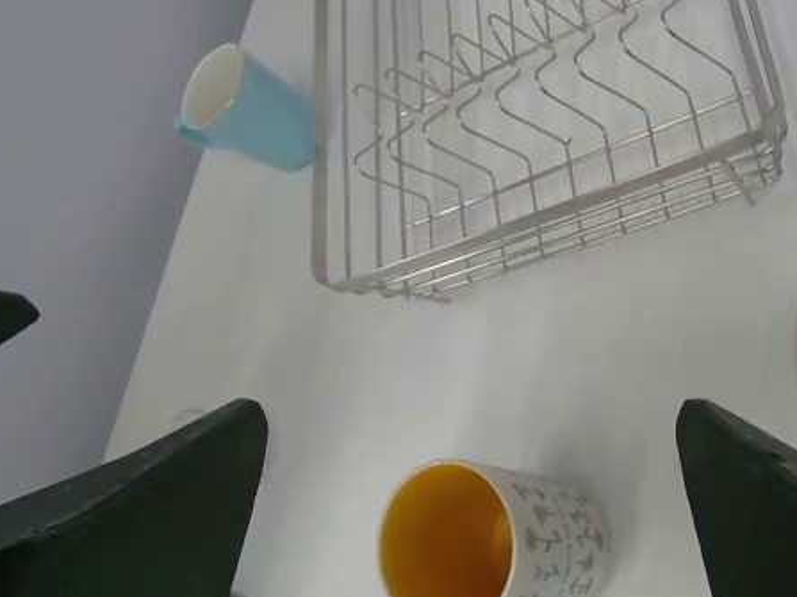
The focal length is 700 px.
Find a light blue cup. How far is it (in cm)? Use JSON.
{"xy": [239, 106], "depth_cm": 59.3}
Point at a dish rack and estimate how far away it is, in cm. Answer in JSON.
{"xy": [548, 82], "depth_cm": 54.6}
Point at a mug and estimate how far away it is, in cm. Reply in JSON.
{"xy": [496, 551], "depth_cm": 44.6}
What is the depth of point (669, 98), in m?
0.48
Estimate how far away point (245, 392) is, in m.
0.65
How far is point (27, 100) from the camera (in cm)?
70.2
